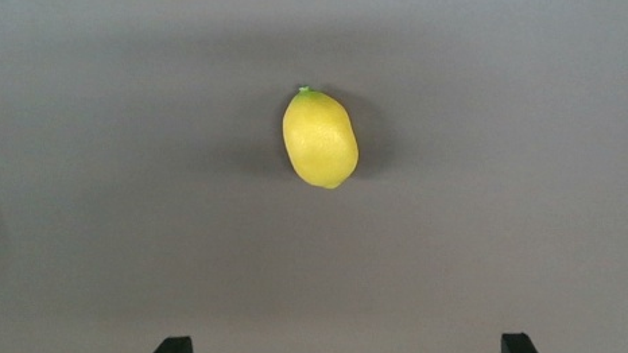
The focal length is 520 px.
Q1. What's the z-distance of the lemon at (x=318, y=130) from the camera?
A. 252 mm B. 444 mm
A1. B

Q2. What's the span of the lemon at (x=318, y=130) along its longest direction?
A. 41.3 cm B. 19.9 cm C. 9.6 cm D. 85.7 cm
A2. C

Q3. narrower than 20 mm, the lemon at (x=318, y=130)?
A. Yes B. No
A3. B

